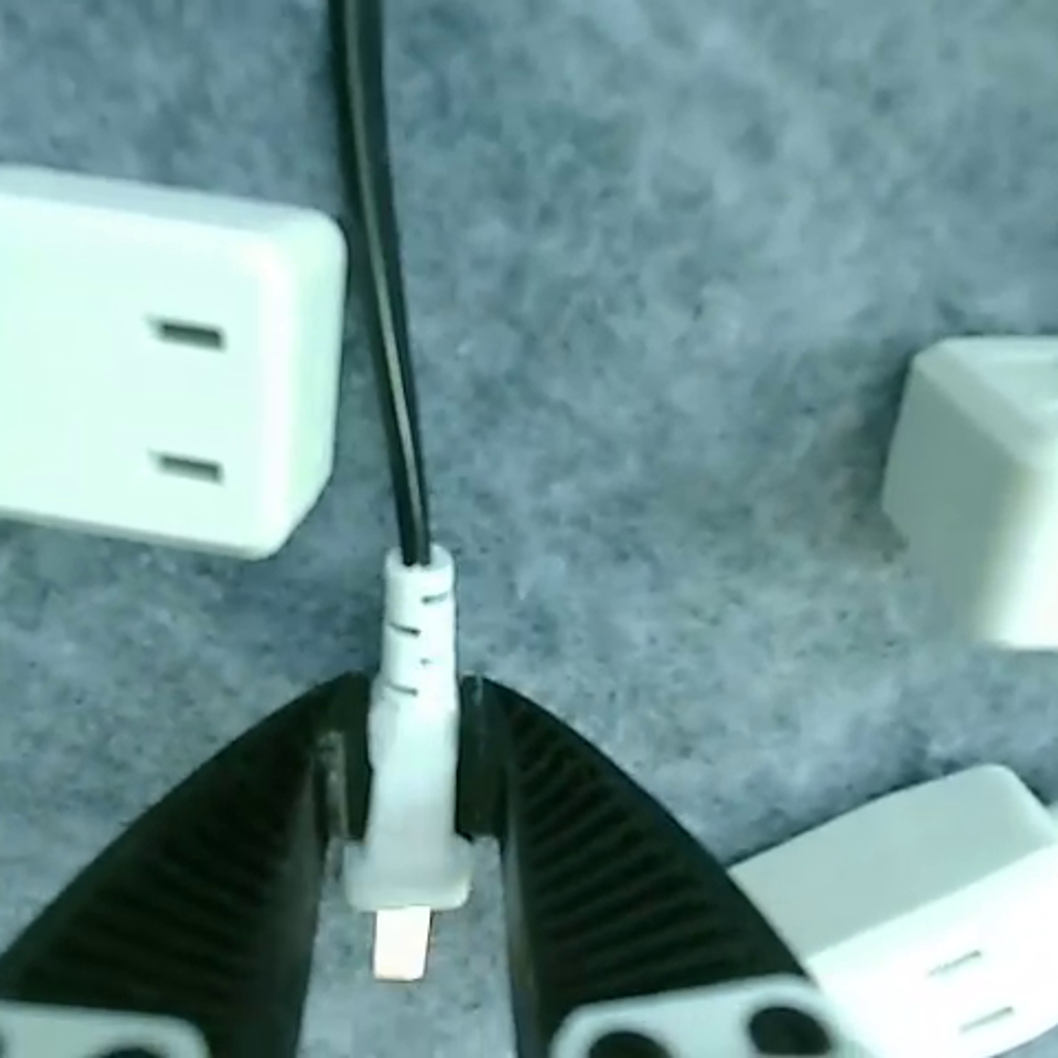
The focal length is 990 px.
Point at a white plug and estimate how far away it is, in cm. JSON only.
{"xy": [408, 761], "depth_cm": 11.2}
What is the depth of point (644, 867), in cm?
9.6
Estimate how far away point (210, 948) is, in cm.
8.4
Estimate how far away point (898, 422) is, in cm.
11.0
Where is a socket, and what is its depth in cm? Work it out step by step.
Location: (40, 355)
Edges: (9, 517), (61, 172)
Size in the image = √((61 − 9)² + (517 − 172)²) = 349 px
Physical size ≈ 3.3 cm
Depth = focal length × physical size / size in the image = 990 × 3.3 / 349 = 9.4 cm
